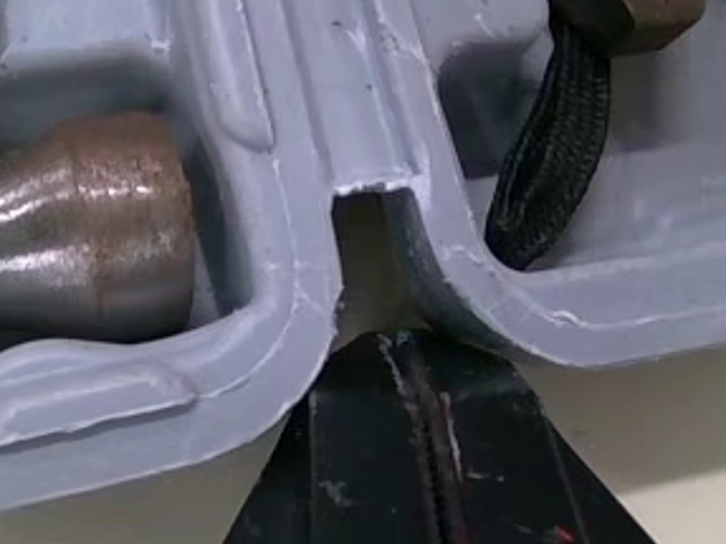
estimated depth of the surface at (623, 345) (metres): 0.085
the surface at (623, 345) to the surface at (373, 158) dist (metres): 0.026
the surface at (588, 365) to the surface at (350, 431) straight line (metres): 0.022
